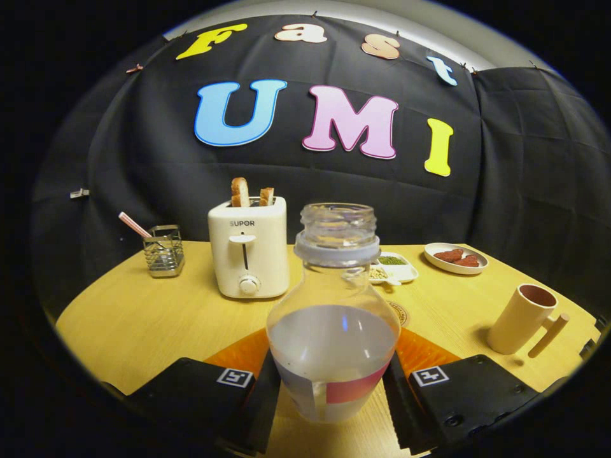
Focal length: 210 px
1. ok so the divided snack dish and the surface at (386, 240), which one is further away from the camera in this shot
the surface at (386, 240)
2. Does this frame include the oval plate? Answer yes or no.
yes
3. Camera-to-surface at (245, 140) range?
0.59 m
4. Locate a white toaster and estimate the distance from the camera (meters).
(249, 248), 0.29 m
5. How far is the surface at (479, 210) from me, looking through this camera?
0.81 m
